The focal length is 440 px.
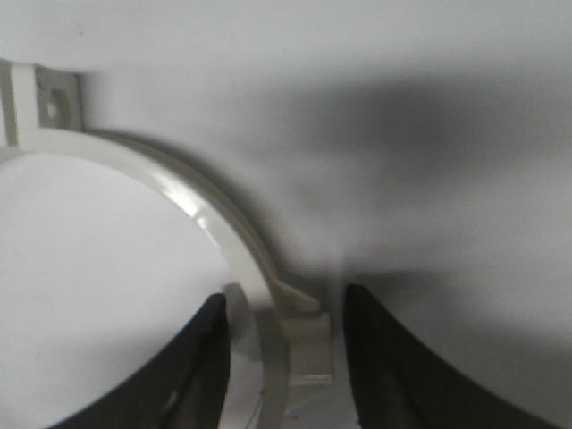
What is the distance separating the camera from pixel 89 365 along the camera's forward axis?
0.129 m

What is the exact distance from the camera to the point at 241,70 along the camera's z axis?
117mm

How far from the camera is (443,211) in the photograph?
11.8 centimetres

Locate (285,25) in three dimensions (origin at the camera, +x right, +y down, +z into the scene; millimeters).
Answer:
(1, -47, 116)

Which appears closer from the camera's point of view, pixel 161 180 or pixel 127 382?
pixel 127 382

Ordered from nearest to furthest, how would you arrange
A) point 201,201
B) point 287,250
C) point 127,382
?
point 127,382 → point 201,201 → point 287,250

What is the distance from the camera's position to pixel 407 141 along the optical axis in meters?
0.117

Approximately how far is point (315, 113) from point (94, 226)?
0.227 feet

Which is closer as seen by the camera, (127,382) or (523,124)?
(127,382)

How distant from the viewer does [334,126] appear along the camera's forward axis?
0.385 feet

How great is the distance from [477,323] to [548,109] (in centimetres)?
5.9

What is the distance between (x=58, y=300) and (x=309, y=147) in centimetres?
8.4

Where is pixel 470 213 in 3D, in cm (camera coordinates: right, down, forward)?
(5.0, 0.2, 11.8)

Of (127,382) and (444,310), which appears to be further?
(444,310)

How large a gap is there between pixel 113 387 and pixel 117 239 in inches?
1.73

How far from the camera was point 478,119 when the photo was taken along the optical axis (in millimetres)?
115

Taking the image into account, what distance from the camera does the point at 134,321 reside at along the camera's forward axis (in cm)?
12.7

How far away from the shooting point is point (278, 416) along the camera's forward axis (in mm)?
104

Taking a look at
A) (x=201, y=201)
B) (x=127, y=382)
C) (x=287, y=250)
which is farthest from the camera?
(x=287, y=250)

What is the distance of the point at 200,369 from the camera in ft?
0.267

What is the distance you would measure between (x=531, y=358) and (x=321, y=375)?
6.0 centimetres

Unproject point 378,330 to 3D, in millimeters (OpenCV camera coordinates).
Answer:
(19, 26, 89)

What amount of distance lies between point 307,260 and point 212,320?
0.035m
